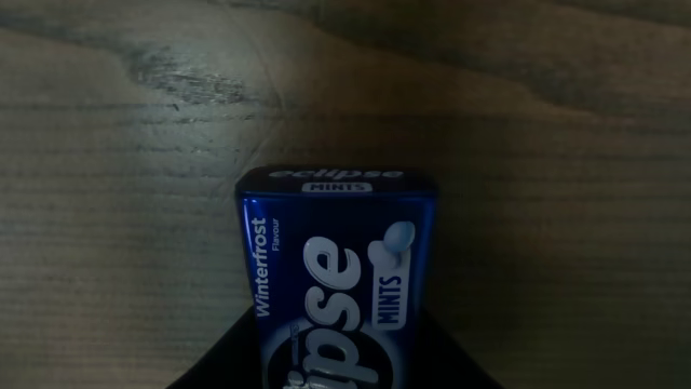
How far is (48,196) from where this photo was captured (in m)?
0.085

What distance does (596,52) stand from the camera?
7.9cm

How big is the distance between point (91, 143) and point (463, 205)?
0.297 ft

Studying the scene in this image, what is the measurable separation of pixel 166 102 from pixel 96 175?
0.025 m

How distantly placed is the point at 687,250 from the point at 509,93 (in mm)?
66

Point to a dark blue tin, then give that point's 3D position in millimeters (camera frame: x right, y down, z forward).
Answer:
[337, 283], at (-1, 16, 65)

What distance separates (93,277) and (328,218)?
0.070 metres

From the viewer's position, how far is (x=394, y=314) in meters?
0.066

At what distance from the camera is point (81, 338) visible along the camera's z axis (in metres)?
0.096

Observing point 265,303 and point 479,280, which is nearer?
point 265,303

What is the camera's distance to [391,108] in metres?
0.082

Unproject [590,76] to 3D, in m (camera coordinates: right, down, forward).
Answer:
(0.057, -0.028, 0.081)

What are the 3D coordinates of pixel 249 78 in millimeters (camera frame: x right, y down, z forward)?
(-21, -27, 79)

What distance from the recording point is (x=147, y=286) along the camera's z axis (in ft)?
0.302

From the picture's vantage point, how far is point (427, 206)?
64mm

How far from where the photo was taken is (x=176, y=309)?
0.094 metres
